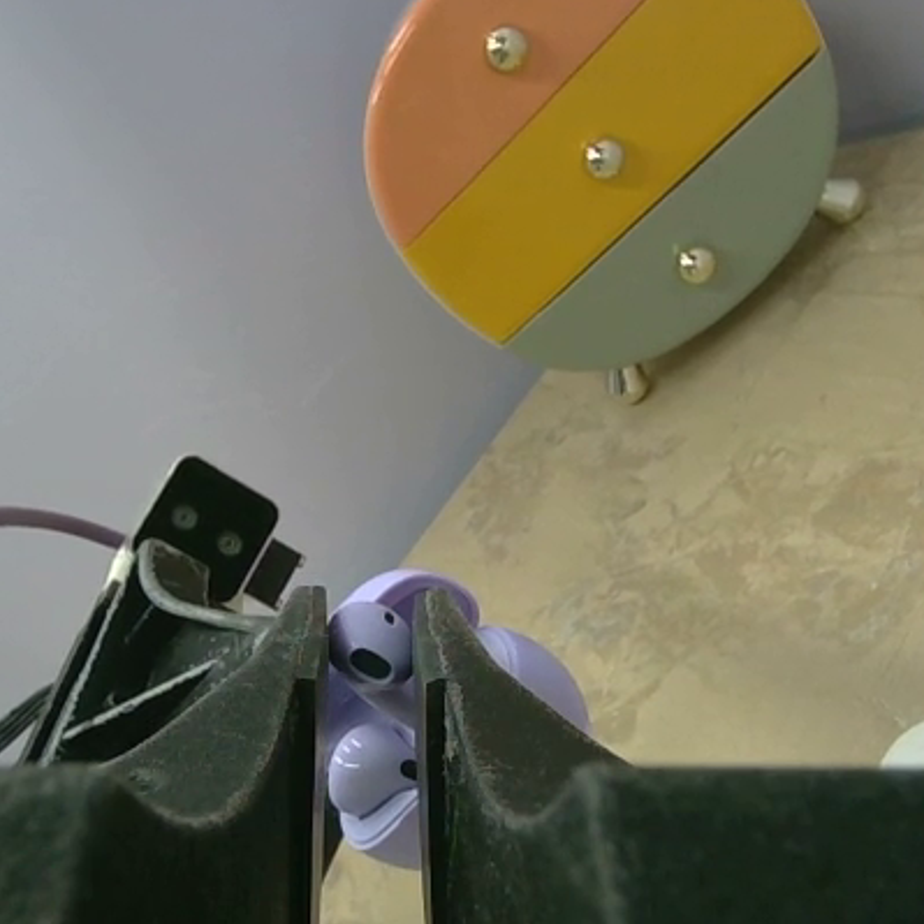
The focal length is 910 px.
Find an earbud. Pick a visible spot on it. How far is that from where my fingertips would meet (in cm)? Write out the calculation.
Where the fingertips would meet: at (374, 606), depth ≈ 15.0 cm
Earbud: at (374, 765), depth ≈ 16.1 cm
Forward = object depth − fingertip depth = 16.1 − 15.0 = 1.1 cm
Right of the fingertips ≈ 0.0 cm
Down from the fingertips ≈ 2.9 cm
Straight-line distance = √(forward² + right² + down²) = √(1.1² + 0.0² + 2.9²) = 3.1 cm
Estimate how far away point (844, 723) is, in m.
0.327
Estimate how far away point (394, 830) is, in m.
0.157
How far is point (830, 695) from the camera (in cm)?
33.8
